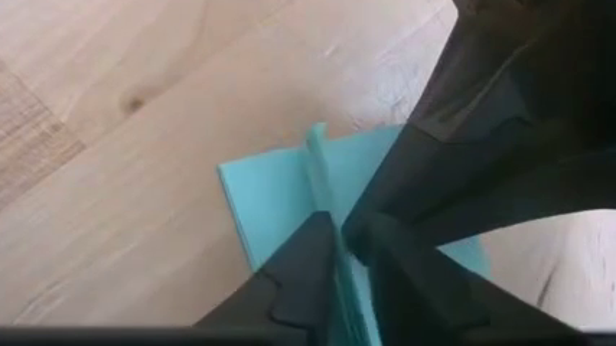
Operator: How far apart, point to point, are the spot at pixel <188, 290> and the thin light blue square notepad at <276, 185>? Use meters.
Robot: Estimated: 0.032 meters.
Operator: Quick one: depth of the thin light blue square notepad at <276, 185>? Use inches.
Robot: Looks like 4.3 inches.
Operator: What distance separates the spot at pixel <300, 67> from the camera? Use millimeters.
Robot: Estimated at 122 millimeters.
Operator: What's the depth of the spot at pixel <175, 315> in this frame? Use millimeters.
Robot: 86 millimeters from the camera.
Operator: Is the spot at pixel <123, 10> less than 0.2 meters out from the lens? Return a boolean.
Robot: true
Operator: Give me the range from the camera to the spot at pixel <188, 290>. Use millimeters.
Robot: Depth: 89 millimeters.
